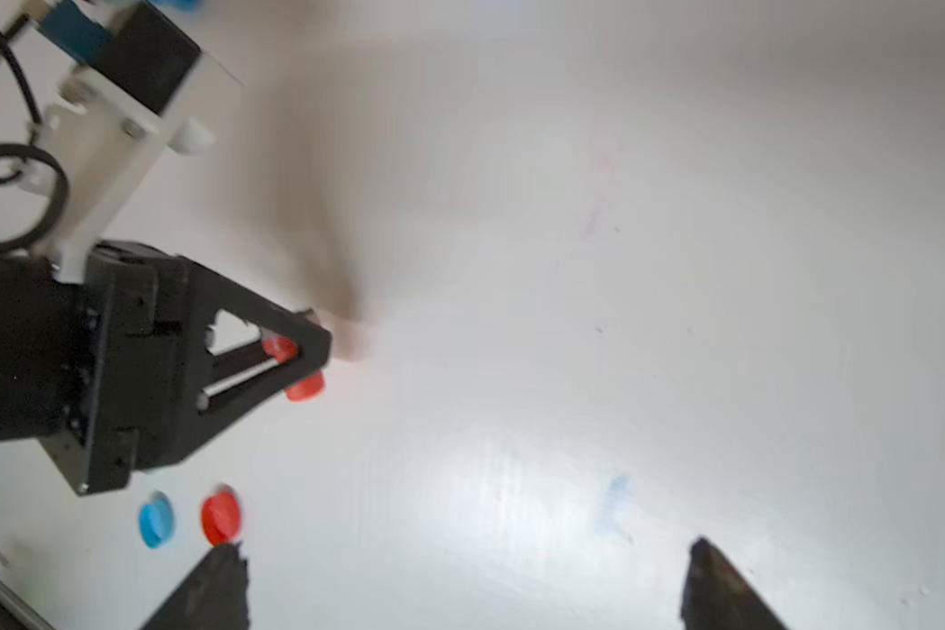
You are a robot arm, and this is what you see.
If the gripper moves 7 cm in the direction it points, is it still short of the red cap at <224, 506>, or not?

Yes.

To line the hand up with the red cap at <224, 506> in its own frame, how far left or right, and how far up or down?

Go 132 mm left and 179 mm down.

